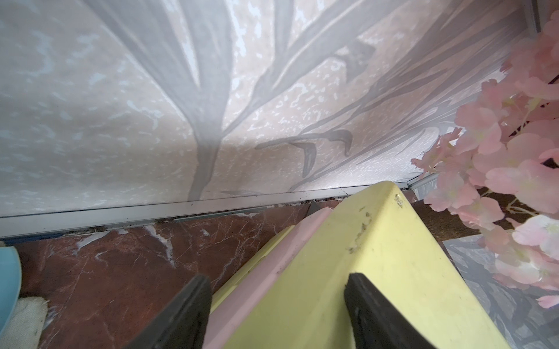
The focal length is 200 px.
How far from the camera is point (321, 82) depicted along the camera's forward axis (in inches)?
8.08

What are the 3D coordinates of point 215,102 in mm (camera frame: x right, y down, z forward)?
(-59, -63, 184)

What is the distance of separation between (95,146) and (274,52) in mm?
184

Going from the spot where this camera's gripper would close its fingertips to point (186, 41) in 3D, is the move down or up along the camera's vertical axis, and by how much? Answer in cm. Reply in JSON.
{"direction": "up", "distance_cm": 13.5}

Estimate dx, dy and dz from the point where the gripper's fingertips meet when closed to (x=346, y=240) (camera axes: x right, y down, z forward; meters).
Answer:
(0.046, -0.008, 0.037)

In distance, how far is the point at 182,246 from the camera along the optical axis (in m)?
0.278

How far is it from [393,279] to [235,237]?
250 mm

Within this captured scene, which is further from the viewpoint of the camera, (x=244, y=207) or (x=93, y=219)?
(x=244, y=207)

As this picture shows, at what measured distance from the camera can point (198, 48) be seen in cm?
14.0

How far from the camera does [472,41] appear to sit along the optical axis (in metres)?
0.225

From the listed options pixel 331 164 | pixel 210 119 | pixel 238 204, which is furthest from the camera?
pixel 331 164

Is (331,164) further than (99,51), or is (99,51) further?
(331,164)

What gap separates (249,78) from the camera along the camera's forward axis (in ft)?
0.569

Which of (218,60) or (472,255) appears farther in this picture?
(472,255)

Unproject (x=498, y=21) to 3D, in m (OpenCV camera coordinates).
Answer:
(0.238, -0.155, 0.211)

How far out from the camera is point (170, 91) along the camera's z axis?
160 mm

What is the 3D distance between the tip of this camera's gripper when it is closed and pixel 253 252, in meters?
0.245

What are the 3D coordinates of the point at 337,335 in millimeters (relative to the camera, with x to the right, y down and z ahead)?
(25, 66, 84)

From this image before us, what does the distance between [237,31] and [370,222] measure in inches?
6.20

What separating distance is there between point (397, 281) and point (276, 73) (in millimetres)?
175

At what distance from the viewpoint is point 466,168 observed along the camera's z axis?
0.592 ft

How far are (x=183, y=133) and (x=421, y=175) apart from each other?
33.11 inches

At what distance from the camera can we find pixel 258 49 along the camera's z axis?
15.4 centimetres

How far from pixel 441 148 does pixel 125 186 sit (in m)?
0.377

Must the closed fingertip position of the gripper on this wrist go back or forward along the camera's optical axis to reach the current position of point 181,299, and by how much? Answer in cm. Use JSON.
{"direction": "back", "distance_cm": 2.0}

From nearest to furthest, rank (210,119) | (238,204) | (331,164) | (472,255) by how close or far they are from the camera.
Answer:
(210,119) → (238,204) → (331,164) → (472,255)

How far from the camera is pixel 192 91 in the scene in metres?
0.167
